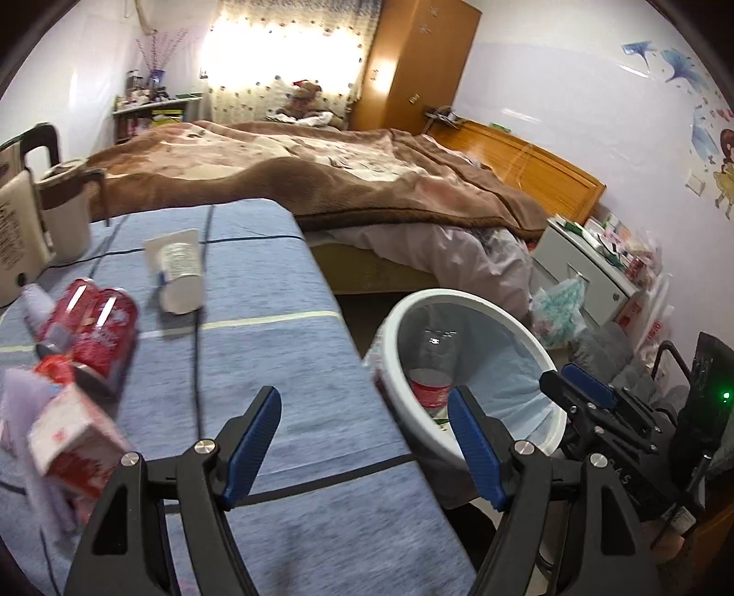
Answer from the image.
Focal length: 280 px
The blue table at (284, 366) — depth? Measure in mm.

223 mm.

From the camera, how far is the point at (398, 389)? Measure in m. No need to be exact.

0.23 m.

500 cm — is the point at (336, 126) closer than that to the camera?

Yes.

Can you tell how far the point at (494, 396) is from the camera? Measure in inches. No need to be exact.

14 in.

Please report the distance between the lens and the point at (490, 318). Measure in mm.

367 mm.

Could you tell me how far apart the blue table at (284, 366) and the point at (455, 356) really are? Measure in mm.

217 mm.

